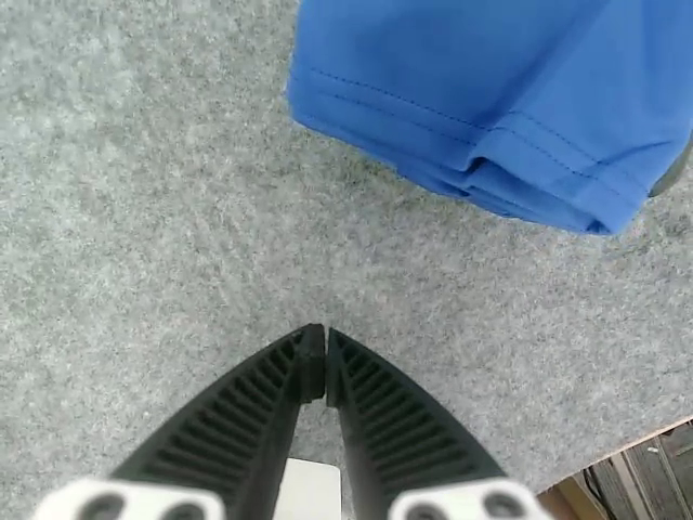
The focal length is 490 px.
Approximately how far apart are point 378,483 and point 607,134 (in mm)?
135

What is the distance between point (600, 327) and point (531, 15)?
0.158m

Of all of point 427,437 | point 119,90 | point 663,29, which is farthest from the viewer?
point 119,90

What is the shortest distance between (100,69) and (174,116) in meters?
0.038

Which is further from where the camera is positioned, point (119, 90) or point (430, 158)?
point (119, 90)

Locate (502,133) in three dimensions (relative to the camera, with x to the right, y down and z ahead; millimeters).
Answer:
(49, -42, 162)

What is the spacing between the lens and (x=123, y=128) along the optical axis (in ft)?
0.737

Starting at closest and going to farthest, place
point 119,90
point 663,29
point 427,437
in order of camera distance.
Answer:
point 427,437
point 663,29
point 119,90

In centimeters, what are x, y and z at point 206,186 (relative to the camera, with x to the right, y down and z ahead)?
(-7.1, -3.5, 23.1)

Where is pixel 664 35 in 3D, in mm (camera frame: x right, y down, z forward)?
(99, -73, 157)

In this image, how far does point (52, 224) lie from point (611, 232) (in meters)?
0.240

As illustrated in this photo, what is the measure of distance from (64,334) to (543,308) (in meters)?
0.240

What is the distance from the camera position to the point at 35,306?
0.242 meters

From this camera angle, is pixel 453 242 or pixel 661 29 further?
pixel 453 242

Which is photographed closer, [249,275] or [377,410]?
[377,410]

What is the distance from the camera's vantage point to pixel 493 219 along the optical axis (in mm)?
236

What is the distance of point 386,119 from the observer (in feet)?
0.569

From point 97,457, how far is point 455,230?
221 mm

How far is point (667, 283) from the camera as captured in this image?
0.244 m

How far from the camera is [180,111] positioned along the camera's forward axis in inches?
8.80

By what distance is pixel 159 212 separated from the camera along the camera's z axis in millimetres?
233

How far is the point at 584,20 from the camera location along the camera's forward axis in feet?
0.523

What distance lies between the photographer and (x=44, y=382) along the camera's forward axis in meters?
0.251
